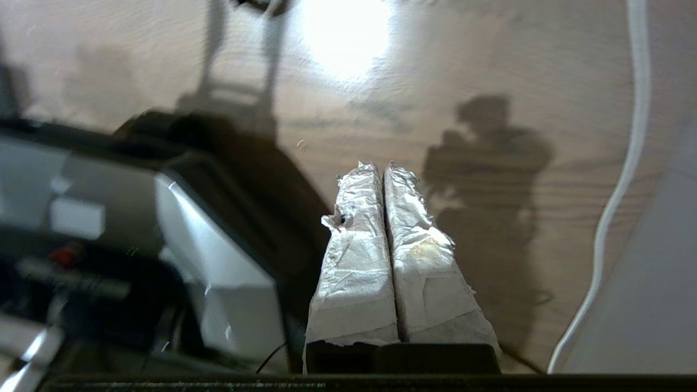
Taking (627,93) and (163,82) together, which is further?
(163,82)

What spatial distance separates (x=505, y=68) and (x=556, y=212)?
0.755 feet

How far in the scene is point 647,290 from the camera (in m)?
0.48

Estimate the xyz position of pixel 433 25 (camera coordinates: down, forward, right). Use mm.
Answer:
(-231, 468, 110)

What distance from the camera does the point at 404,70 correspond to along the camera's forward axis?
1.617ft

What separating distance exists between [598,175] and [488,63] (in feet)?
0.75

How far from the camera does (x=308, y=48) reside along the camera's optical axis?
0.50m

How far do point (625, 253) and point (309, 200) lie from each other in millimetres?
500

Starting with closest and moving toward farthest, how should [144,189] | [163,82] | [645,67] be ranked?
[144,189] < [645,67] < [163,82]

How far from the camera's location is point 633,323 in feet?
1.63

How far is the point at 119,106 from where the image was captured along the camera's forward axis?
579mm

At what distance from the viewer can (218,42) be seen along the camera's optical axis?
516mm

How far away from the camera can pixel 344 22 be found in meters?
0.48

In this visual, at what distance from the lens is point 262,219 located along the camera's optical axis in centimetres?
40.6

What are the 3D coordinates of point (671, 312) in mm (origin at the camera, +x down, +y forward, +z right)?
(142, 438, 400)

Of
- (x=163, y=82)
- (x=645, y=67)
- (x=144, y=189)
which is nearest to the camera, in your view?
(x=144, y=189)

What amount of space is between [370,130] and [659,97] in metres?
0.38

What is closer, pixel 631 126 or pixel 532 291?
pixel 631 126

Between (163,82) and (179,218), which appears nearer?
(179,218)

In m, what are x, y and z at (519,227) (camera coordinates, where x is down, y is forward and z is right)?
(0.046, 0.551, 0.264)

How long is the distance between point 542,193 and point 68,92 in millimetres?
778

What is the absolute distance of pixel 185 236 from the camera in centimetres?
34.6

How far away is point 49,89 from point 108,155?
397 mm
